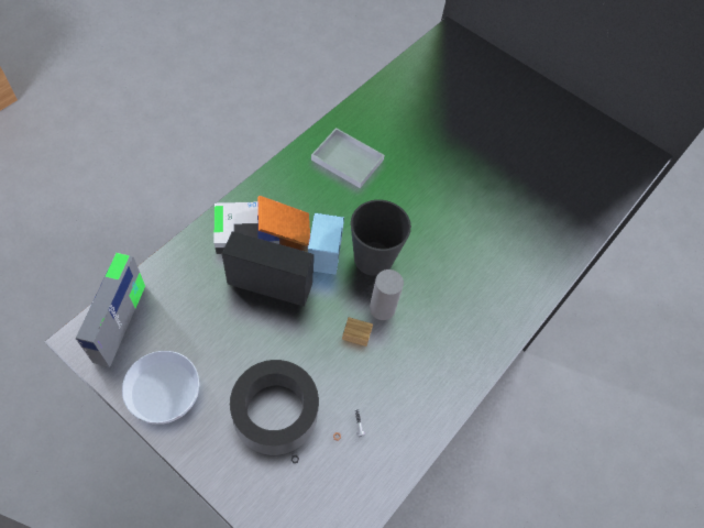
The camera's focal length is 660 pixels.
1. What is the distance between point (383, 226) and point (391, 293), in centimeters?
14.1 centimeters
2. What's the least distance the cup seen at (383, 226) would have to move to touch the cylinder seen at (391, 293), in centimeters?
2.5 centimeters
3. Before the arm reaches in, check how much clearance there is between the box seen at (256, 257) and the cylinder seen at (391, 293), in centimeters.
9.2 centimeters
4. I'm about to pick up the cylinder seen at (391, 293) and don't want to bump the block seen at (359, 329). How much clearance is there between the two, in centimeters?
1.9 centimeters
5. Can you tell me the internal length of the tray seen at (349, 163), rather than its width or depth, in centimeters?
9.4 centimeters
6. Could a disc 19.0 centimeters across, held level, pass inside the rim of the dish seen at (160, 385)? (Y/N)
N
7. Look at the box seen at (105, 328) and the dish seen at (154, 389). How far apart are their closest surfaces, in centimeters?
3.4 centimeters
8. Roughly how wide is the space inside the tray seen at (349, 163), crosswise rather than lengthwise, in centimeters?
6.9 centimeters
